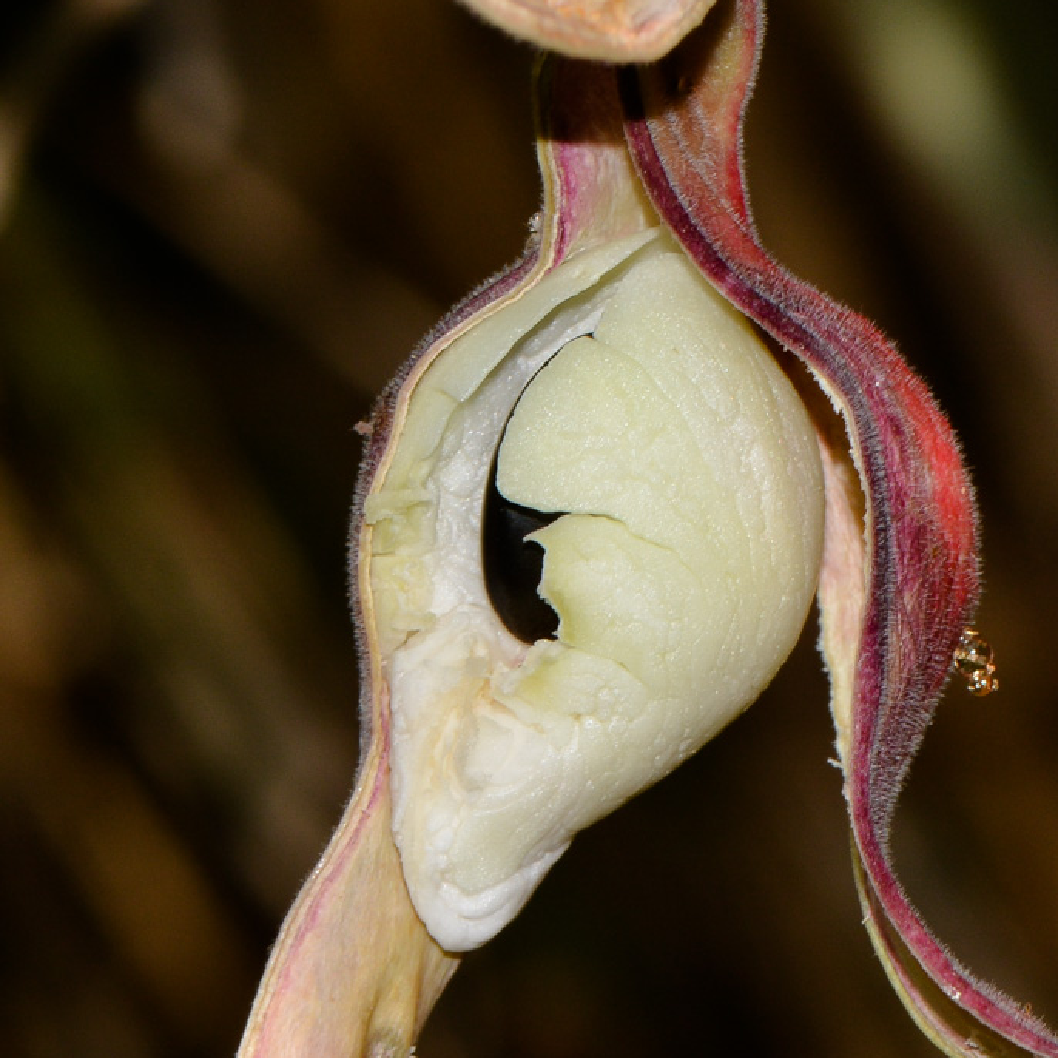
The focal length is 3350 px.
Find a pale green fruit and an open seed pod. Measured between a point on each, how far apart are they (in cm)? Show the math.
Pale green fruit: pixel (616, 566), depth ≈ 9.9 cm
Open seed pod: pixel (593, 679), depth ≈ 10.0 cm
Gap across the image ≈ 0.3 cm
Depth gap = 10.0 - 9.9 = 0.1 cm
Distance = sqrt(gap across the image^2 + depth gap^2) = sqrt(0.3^2 + 0.1^2) = 0.3 cm
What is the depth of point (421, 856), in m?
0.099
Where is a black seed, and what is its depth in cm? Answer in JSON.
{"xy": [515, 562], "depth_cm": 10.3}
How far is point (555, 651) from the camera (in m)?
0.100
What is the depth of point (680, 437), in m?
0.099
